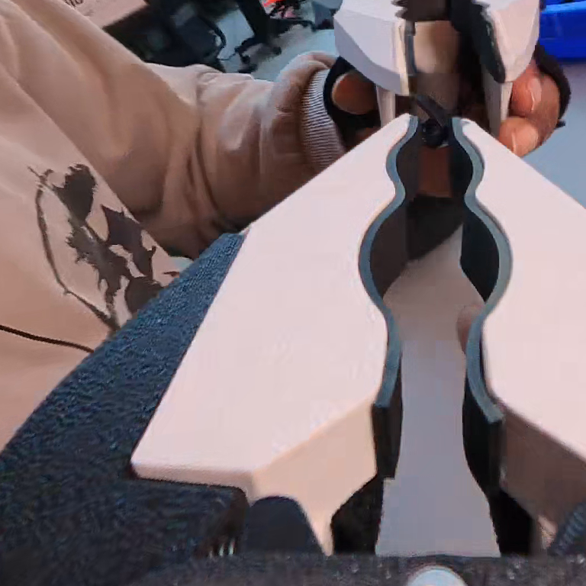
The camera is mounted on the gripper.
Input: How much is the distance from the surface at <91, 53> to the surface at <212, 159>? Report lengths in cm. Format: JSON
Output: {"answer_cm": 9.8}
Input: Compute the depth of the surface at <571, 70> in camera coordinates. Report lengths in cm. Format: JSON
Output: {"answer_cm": 43.2}
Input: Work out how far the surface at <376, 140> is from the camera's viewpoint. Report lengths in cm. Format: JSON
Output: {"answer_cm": 11.6}
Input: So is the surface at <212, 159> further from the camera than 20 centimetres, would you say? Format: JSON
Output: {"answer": true}
